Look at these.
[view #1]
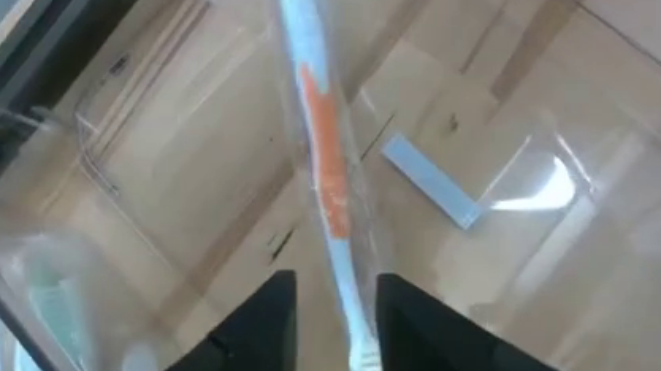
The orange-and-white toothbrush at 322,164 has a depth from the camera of 17.8 centimeters.
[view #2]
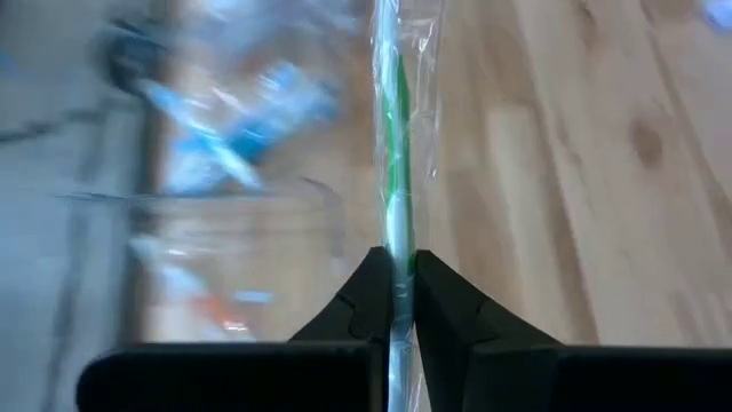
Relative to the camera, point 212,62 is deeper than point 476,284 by 14.1 centimeters.
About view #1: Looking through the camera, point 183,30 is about 19.3 centimeters away.
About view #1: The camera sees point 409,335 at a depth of 8.1 centimeters.
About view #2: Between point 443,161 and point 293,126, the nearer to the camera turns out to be point 443,161.
